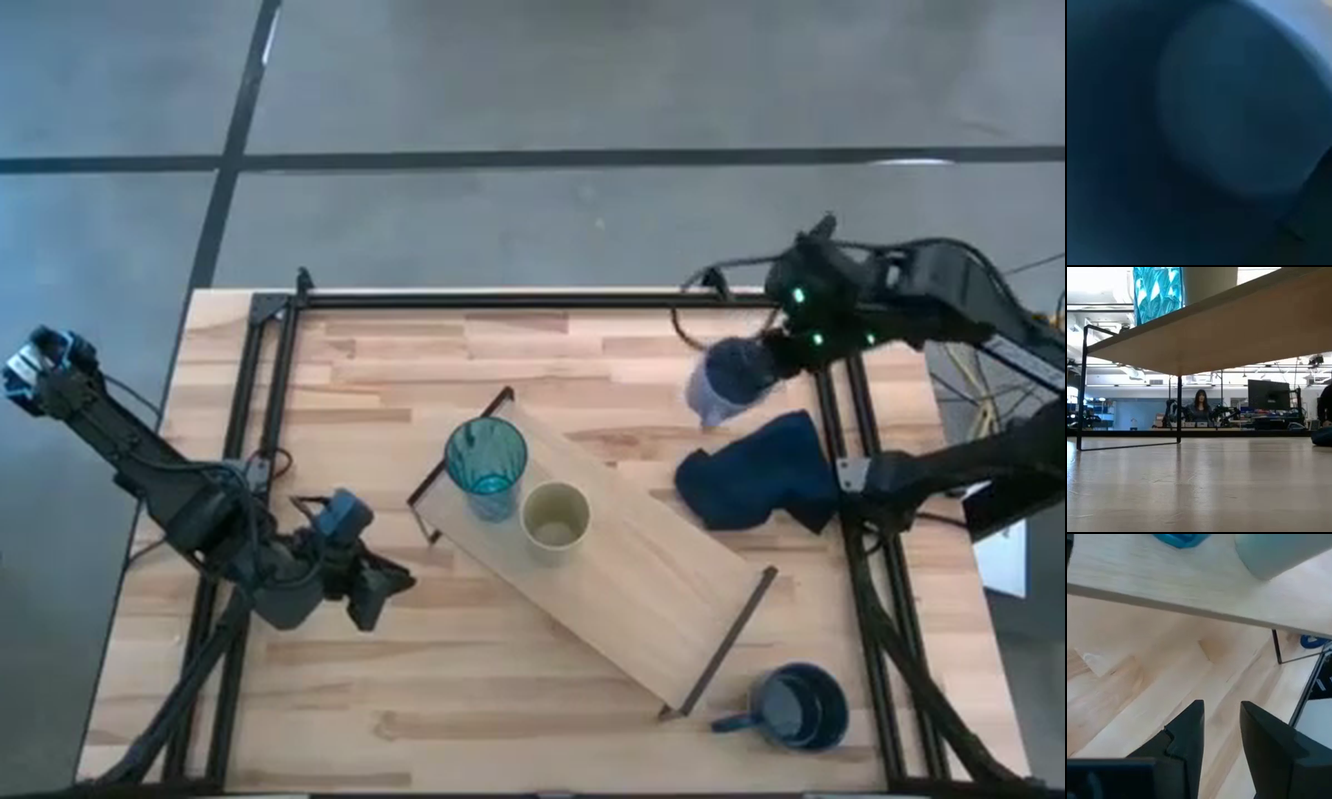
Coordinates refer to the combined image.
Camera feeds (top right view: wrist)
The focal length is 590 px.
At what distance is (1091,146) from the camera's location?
0.501 ft

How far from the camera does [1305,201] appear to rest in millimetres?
82

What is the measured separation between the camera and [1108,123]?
157 millimetres

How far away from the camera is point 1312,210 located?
78 mm

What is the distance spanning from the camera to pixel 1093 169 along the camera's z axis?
15.2cm

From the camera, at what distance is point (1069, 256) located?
136 millimetres
